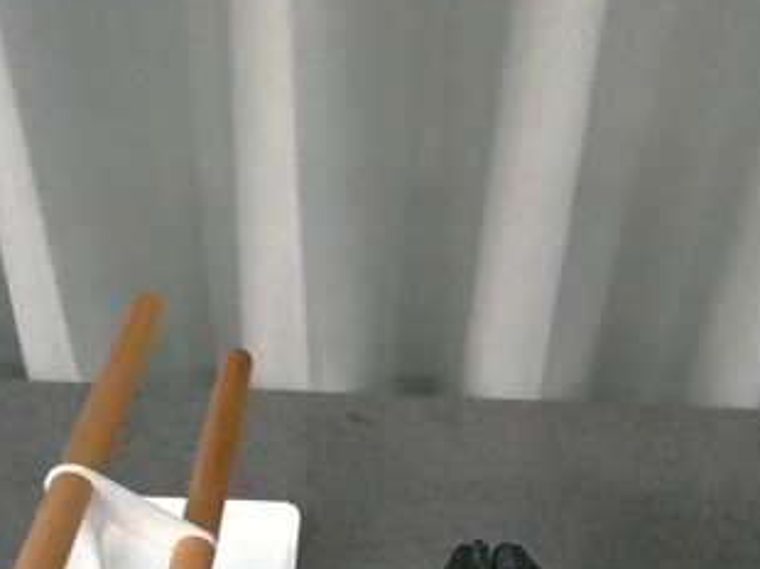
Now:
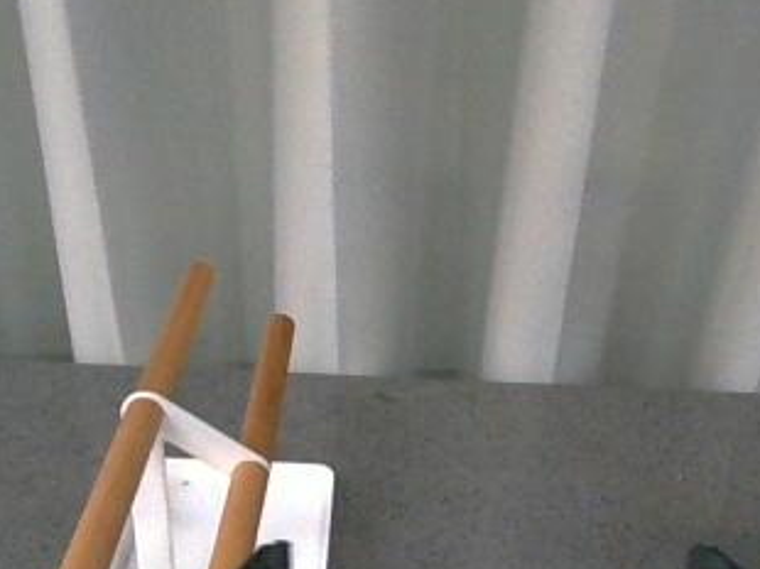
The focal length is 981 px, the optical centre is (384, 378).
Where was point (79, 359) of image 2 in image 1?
[31, 375]
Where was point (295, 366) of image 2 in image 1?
[261, 384]
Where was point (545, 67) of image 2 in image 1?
[531, 65]
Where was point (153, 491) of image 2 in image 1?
[86, 563]
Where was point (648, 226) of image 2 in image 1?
[643, 232]
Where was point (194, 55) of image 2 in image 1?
[145, 49]
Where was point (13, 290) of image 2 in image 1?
out of view
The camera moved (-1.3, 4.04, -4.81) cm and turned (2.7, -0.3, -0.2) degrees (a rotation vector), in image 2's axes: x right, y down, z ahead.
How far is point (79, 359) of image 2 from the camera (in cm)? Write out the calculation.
Same point in image 1: (31, 375)
Lens distortion: small
Without the rotation = (31, 375) rotated by (-2.7, 0.3, 0.2) degrees = (36, 420)
Parallax in y = 420 − 359 = 61 px
Pixels from centre = 420 − 378 = 42 px
Depth = (focal length × move down − pixels from centre × move ahead) ÷ parallax = (981 × 4.04 − 42 × (-4.81)) ÷ 61 = (3963.24 − (-202.02)) ÷ 61 = 4165.26 ÷ 61 = 68.3 cm
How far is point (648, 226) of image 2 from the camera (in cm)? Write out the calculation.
Same point in image 1: (643, 232)
Lens distortion: small
Without the rotation = (643, 232) rotated by (-2.7, 0.3, 0.2) degrees = (647, 280)
Parallax in y = 280 − 226 = 54 px
Pixels from centre = 280 − 378 = -98 px
Depth = (focal length × move down − pixels from centre × move ahead) ÷ parallax = (981 × 4.04 − (-98) × (-4.81)) ÷ 54 = (3963.24 − 471.38) ÷ 54 = 3491.86 ÷ 54 = 64.7 cm
